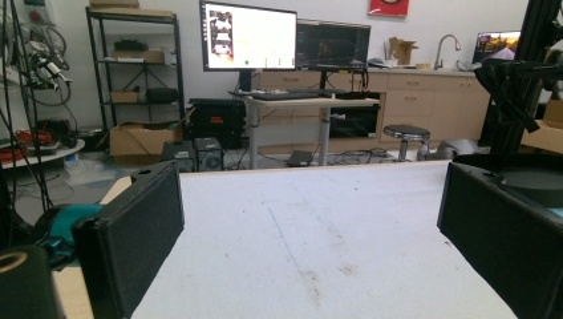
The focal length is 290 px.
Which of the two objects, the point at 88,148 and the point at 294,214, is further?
the point at 88,148

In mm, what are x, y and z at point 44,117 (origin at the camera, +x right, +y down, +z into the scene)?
(-2205, -389, 2657)

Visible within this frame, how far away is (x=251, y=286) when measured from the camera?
0.238 meters

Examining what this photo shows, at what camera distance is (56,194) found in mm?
1873

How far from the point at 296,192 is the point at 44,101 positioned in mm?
3164

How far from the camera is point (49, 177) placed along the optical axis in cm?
212.6

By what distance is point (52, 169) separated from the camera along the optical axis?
2224 millimetres

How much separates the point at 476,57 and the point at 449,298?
13.669ft

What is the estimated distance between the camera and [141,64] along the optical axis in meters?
2.710

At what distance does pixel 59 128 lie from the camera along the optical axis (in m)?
2.540

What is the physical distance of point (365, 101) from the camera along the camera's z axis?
1.739 m

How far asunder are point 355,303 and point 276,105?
1.335m

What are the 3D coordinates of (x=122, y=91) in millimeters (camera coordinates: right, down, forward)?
(-1536, -662, 2773)

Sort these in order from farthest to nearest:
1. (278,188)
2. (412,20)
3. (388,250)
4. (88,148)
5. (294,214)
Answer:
(412,20)
(88,148)
(278,188)
(294,214)
(388,250)

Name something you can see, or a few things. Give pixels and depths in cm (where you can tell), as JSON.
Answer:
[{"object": "monitors", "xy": [248, 36], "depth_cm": 168.9}, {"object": "red sign", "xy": [387, 5]}]

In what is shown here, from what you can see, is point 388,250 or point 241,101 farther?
point 241,101

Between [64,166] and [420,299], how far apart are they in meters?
2.685

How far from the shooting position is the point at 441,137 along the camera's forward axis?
3.159m
